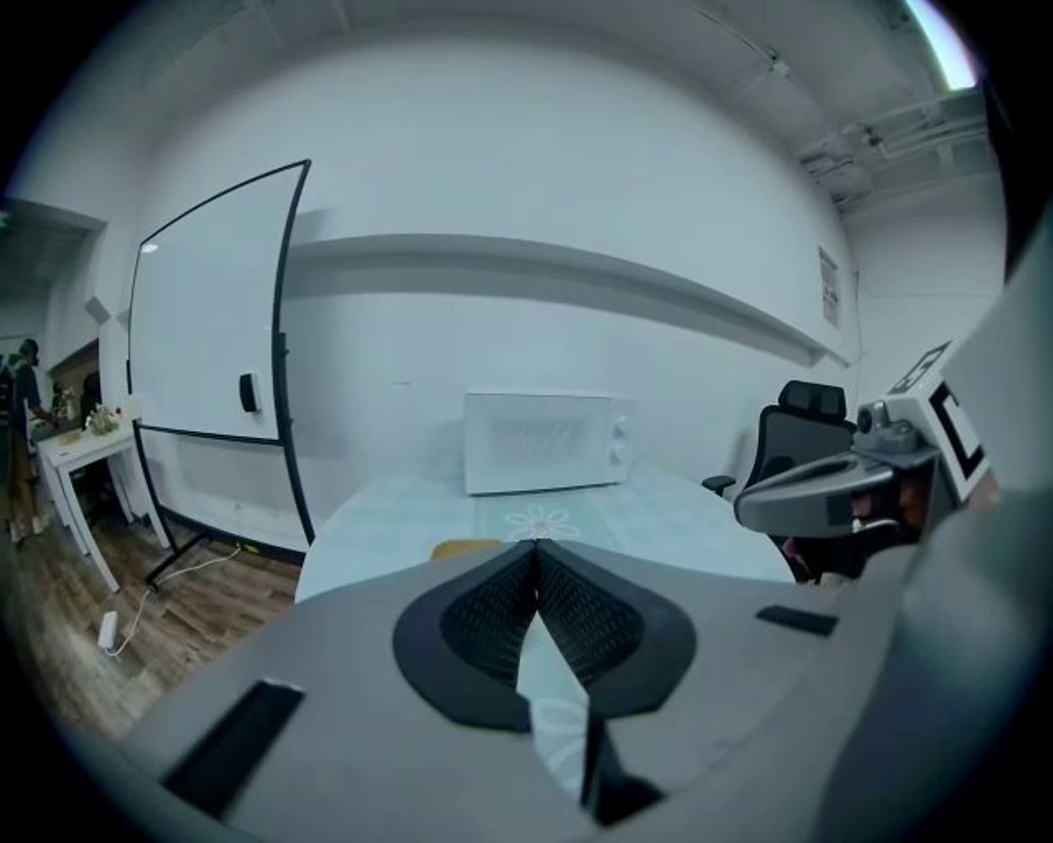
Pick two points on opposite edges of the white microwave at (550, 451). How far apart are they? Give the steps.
True size ≈ 24.4 cm
Edge pixels: (550, 392), (550, 488)
Apparent size = 488 - 392 = 96 px
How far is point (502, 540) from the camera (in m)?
0.438
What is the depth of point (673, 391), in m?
1.072
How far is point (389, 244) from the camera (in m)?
0.690
